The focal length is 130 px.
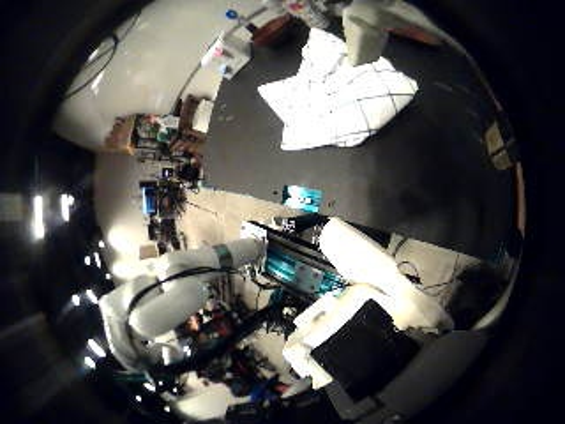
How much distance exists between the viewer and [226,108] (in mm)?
470

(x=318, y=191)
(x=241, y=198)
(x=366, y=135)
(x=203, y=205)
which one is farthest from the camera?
(x=203, y=205)

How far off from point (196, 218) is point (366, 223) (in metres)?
3.130

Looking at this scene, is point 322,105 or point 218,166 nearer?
point 322,105

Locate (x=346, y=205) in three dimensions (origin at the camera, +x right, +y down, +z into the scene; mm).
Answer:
(119, -6, 231)

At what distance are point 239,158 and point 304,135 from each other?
252 mm

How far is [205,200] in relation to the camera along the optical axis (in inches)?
90.44

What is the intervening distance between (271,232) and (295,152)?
26.1 cm

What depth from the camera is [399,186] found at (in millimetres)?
173

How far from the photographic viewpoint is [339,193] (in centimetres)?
23.8

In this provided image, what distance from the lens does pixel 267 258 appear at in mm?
458

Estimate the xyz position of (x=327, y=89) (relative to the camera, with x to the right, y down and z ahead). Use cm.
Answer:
(9.0, -23.6, 19.8)

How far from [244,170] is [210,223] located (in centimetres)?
215.5

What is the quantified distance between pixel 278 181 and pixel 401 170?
0.257 m

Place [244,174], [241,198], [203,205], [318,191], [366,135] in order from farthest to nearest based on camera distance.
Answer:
1. [203,205]
2. [241,198]
3. [244,174]
4. [318,191]
5. [366,135]

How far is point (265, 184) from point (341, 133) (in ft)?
0.713

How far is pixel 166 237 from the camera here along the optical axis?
3.479 metres

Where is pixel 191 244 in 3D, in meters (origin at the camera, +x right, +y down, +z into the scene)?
(-2.341, 0.924, 3.013)

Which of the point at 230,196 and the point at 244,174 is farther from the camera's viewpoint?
the point at 230,196

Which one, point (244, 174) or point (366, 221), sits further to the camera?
point (244, 174)

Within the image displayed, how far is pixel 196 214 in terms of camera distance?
2.608 meters

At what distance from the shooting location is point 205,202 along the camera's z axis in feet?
7.551

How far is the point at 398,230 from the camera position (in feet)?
0.582
